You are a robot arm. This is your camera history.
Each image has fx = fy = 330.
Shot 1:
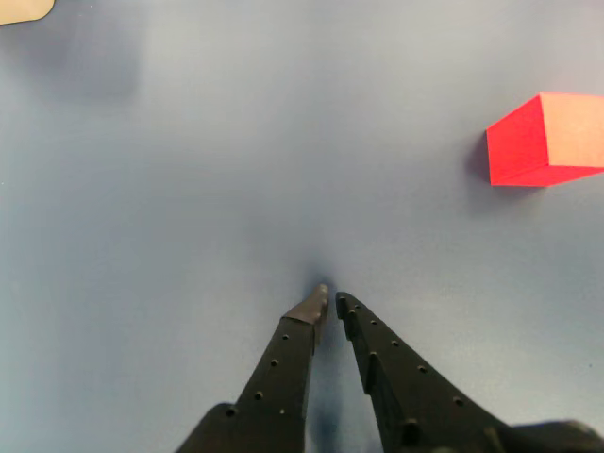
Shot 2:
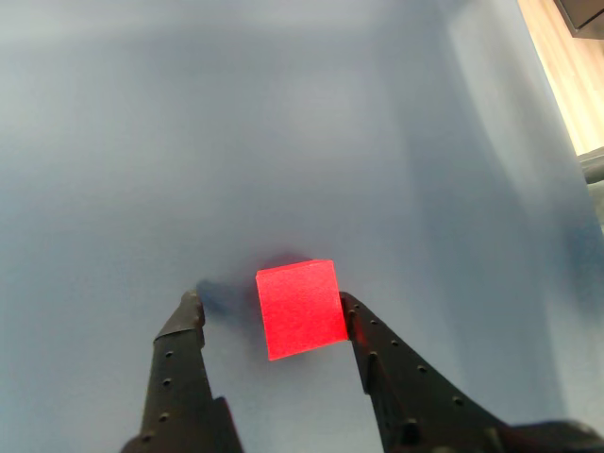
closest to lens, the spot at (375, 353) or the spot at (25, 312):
spot at (375, 353)
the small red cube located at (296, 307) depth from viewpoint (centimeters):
13.1
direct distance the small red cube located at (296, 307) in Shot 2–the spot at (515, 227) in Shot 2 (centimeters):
15.9
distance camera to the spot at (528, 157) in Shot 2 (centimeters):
21.5
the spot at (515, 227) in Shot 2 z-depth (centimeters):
20.6
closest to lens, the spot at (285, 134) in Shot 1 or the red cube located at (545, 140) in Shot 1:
red cube located at (545, 140) in Shot 1
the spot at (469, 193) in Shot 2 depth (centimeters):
20.2
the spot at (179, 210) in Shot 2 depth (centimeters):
16.3
